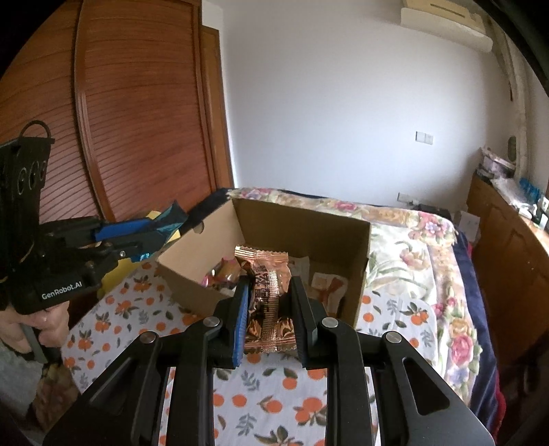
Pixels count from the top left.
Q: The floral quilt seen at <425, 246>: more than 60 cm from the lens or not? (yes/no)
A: Yes.
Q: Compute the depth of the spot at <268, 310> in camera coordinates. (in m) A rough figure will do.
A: Roughly 0.11 m.
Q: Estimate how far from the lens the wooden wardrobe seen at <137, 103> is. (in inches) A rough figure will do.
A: Looks like 26 in.
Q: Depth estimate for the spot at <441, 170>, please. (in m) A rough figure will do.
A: About 1.37 m.
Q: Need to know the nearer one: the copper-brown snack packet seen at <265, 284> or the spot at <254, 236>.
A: Going with the copper-brown snack packet seen at <265, 284>.
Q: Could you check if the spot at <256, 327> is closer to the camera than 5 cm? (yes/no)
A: No.
